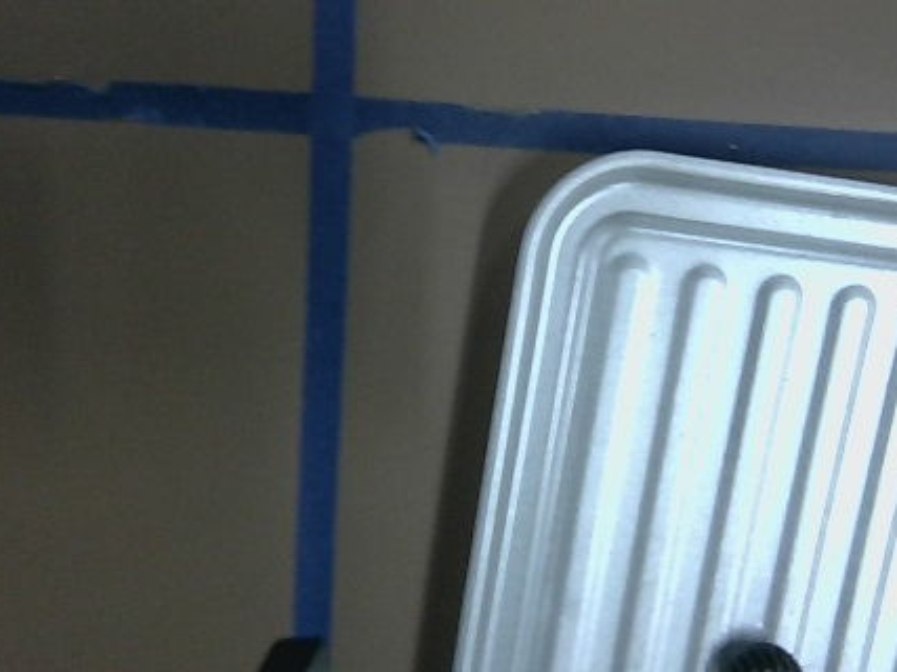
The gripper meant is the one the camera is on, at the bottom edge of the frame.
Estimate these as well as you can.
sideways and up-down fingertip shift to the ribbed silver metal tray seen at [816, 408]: 0.059 m to the right / 0.019 m up
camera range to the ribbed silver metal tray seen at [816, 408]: 0.258 m
